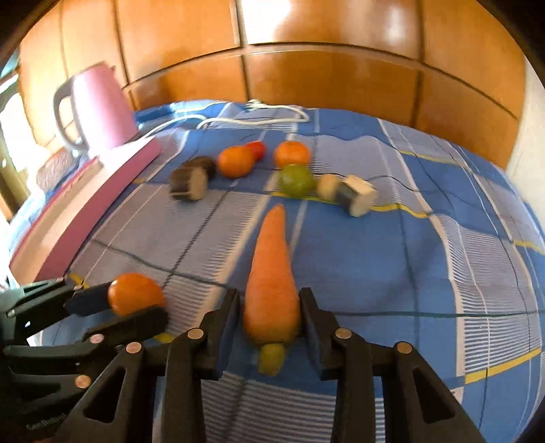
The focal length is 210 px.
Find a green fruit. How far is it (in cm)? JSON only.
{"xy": [298, 183], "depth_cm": 17.8}
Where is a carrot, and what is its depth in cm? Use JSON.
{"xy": [271, 305], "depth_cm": 9.7}
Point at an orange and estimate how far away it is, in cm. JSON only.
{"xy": [131, 292], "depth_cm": 10.2}
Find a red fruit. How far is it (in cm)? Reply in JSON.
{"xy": [258, 148], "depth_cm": 23.7}
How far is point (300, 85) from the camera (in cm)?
36.7
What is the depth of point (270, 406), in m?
0.081
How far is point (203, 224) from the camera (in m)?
0.178
